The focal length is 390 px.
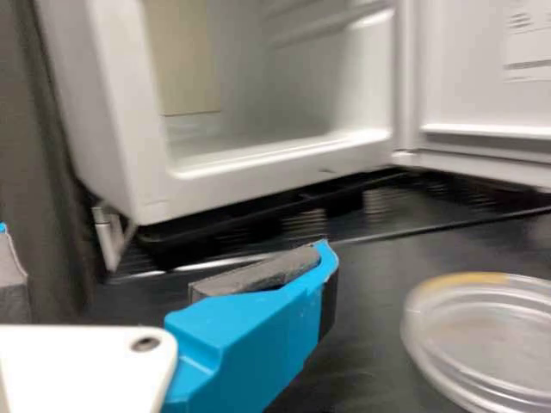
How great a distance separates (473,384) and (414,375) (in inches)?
1.38

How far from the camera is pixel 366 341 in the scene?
21.2 centimetres

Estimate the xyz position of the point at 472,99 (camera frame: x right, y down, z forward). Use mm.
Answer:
(191, -99, 371)

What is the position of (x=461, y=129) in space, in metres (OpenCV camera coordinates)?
(0.184, -0.072, 0.379)

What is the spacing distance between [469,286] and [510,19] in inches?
9.24

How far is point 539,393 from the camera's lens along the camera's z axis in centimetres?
14.1

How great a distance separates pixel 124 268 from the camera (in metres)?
0.342

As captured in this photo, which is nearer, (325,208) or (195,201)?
(195,201)

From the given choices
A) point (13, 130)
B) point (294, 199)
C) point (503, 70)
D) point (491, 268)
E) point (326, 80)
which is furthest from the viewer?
point (13, 130)

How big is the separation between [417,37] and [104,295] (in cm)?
39.2

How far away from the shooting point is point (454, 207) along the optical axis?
421 millimetres

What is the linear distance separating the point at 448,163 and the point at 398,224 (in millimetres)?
92

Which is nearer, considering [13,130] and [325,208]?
[325,208]

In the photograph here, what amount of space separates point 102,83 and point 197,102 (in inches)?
13.13

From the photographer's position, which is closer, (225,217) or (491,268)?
(491,268)

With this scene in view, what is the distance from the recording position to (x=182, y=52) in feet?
1.919

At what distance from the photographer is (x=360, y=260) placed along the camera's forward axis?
0.315 metres

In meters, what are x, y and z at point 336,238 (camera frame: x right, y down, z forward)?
(0.061, 0.034, 0.368)

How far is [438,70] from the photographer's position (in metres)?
0.402

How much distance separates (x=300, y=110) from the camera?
2.029 feet

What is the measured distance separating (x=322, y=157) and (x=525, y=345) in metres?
0.268

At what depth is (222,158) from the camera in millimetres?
410

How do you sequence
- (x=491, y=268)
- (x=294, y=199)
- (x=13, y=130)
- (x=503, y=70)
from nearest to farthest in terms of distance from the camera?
(x=491, y=268)
(x=503, y=70)
(x=294, y=199)
(x=13, y=130)
